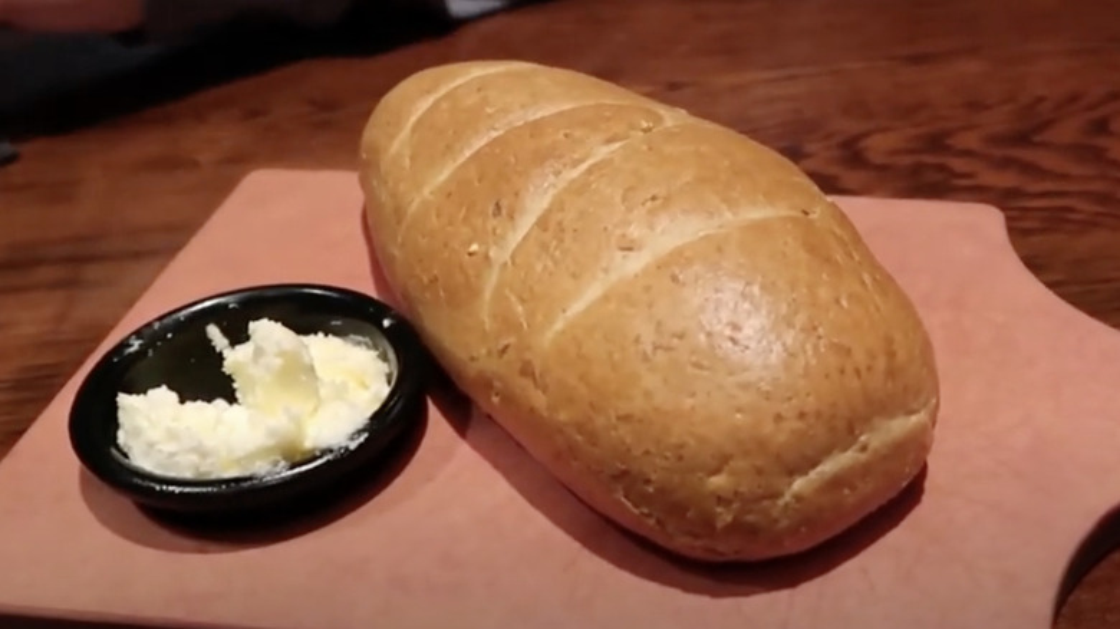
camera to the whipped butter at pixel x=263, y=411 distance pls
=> 48.9cm
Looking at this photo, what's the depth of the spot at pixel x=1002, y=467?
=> 47.8cm
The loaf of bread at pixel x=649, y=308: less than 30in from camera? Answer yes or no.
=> Yes
